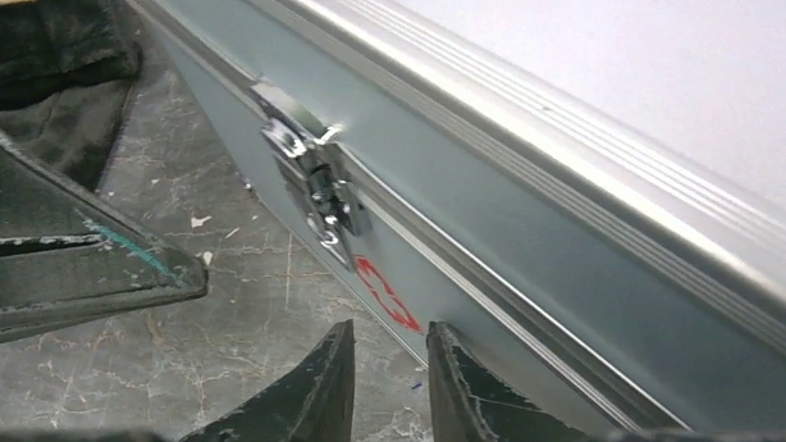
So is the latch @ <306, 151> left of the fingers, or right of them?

left

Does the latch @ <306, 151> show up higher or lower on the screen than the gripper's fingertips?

higher

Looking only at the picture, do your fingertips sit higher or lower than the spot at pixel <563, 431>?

higher

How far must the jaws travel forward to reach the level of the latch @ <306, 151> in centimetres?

1.3 cm

